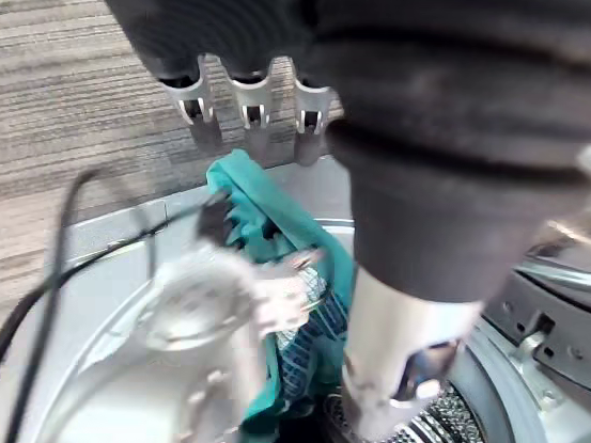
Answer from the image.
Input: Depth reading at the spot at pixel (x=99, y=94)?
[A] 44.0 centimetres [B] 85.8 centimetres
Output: [A] 44.0 centimetres
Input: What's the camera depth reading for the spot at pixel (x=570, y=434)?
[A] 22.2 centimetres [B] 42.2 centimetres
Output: [A] 22.2 centimetres
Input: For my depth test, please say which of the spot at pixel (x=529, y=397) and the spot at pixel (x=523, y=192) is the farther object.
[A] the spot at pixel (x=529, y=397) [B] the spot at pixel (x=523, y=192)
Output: [A] the spot at pixel (x=529, y=397)
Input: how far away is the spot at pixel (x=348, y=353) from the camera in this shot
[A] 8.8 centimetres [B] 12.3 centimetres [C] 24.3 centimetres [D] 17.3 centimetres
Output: [A] 8.8 centimetres
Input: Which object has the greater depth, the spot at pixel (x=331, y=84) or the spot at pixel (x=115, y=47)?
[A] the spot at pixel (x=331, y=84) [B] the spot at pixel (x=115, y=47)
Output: [B] the spot at pixel (x=115, y=47)
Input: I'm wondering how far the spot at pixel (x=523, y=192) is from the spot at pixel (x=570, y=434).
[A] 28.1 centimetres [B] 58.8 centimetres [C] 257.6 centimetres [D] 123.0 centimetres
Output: [A] 28.1 centimetres
